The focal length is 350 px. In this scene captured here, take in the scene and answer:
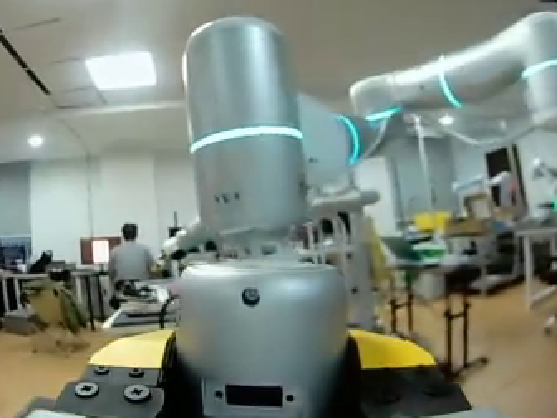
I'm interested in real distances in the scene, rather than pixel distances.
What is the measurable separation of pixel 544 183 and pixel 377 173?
2.226 m

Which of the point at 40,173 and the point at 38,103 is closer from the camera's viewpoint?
the point at 38,103

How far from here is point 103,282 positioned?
4.241 meters

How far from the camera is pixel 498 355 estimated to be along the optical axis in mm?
1891

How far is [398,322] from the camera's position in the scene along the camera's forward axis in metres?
2.822

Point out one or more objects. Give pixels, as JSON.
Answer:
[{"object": "probe", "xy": [256, 252]}]

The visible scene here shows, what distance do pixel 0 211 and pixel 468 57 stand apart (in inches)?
224.01

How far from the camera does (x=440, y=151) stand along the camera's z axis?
461.1cm

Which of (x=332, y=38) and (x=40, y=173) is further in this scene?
(x=40, y=173)

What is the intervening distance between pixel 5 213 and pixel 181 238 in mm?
4393

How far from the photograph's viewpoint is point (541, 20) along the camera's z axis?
353 millimetres

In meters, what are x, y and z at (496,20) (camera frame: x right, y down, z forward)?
(2.036, -1.683, 2.433)

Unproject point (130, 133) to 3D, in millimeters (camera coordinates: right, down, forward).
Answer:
(-1918, -955, 4181)

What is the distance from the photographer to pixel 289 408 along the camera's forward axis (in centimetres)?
7.6

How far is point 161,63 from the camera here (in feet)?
9.341

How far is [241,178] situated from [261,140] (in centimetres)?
3.3

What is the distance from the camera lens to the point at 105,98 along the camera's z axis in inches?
130.29
